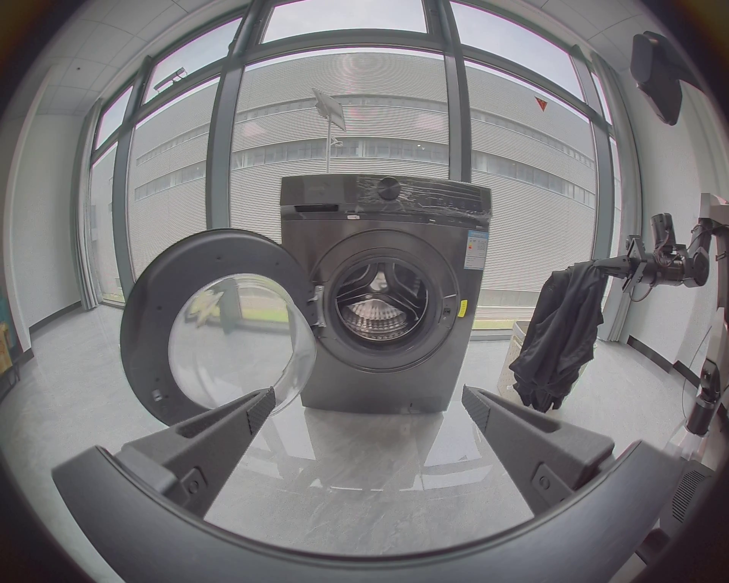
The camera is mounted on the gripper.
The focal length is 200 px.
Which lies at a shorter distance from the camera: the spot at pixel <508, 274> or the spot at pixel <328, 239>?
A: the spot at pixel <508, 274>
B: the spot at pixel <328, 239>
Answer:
B
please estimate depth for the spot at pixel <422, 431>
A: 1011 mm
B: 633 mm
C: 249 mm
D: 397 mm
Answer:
B
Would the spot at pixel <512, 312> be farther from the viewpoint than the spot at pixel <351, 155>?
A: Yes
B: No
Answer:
A
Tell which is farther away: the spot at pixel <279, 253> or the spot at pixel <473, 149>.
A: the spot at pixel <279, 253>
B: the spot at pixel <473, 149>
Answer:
B
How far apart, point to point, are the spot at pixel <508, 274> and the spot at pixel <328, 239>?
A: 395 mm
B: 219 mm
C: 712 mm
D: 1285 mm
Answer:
D
